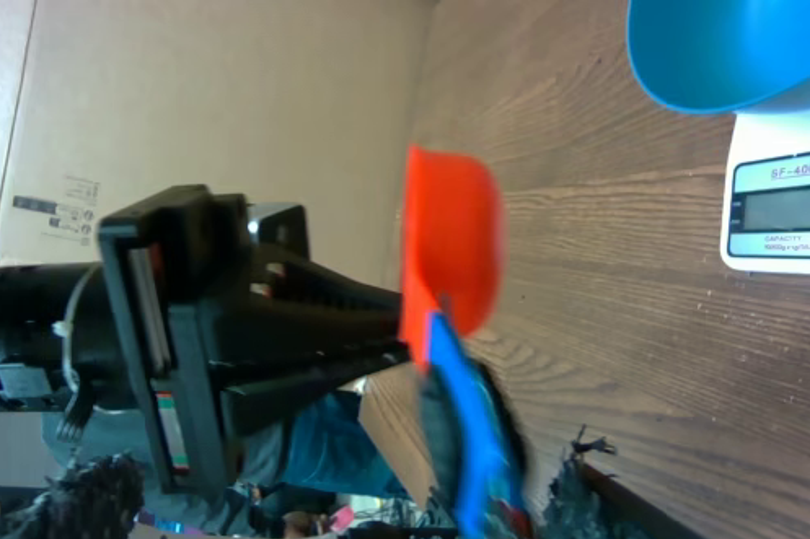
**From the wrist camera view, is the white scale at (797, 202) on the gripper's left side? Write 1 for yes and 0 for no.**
0

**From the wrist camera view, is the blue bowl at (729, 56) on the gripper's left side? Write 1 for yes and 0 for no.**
0

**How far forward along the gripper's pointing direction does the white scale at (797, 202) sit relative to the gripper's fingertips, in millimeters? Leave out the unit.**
203

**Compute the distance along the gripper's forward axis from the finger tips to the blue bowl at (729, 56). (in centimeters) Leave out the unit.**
25.0

